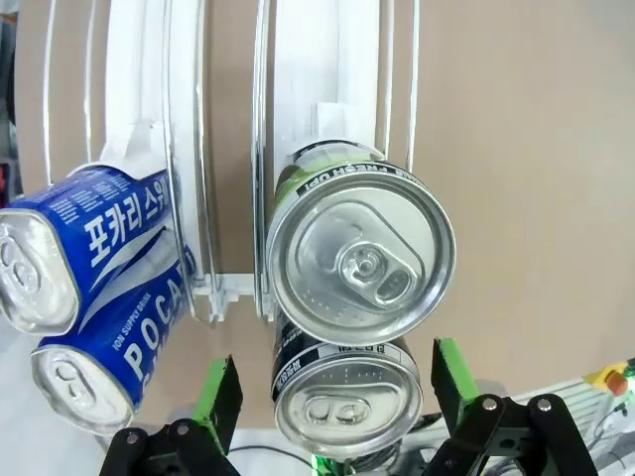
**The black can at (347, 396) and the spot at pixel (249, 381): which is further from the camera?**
The spot at pixel (249, 381), I'd say.

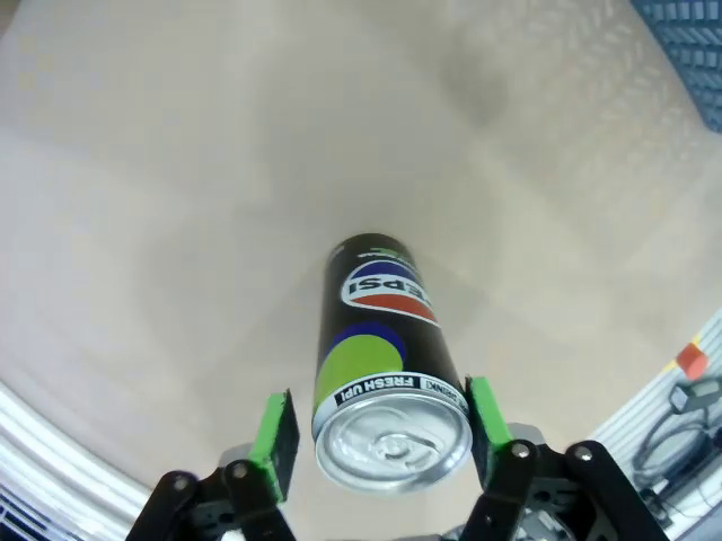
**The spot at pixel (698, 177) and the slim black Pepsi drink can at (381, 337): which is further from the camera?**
The spot at pixel (698, 177), I'd say.

